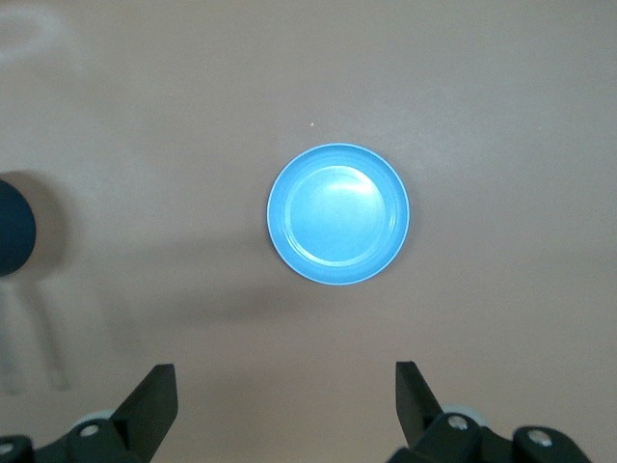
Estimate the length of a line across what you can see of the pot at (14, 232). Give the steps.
Physical size ≈ 11.9 cm
Opposite edges: (18, 191), (18, 269)
Size in pixels = 269 - 191 = 78 px
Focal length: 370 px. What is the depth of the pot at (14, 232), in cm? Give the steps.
Distance = focal length × physical size / size in pixels = 370 × 11.9 / 78 = 56.4 cm
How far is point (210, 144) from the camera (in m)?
0.54
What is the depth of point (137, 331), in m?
0.58
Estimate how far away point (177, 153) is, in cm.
54.6
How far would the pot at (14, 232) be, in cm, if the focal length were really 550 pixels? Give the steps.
Distance = focal length × physical size / size in pixels = 550 × 11.9 / 78 = 83.9 cm
